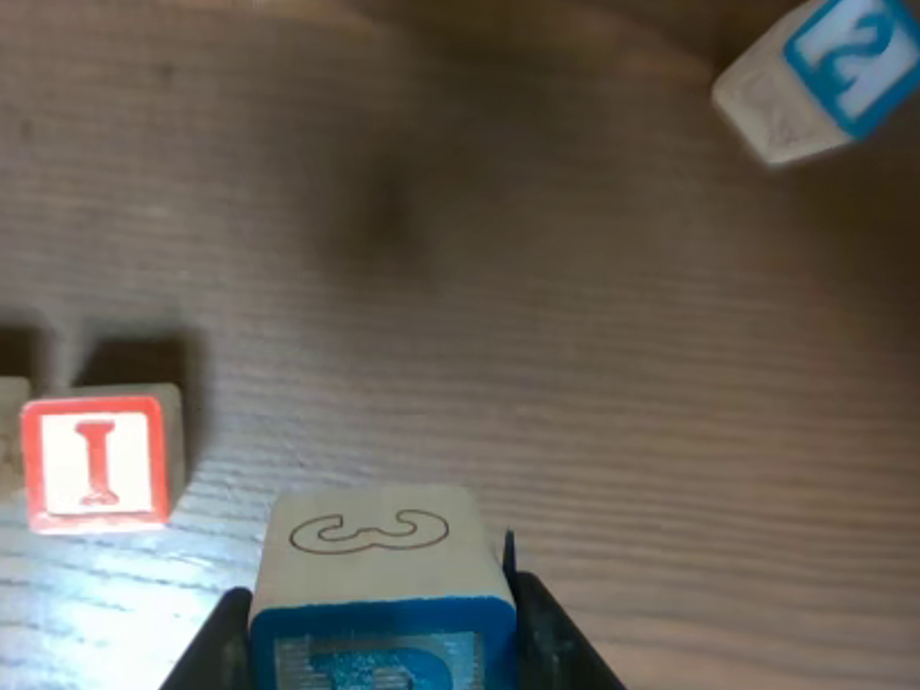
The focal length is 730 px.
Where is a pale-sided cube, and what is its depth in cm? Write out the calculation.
Position in the image: (839, 62)
Endpoints: (782, 21), (870, 130)
Size in the image = √((870 - 782)² + (130 - 21)²) = 140 px
Physical size ≈ 3.4 cm
Depth = focal length · physical size / size in the image = 730 · 3.4 / 140 = 17.7 cm
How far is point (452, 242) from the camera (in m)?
0.197
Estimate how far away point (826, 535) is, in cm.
21.3
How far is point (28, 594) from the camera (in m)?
0.195
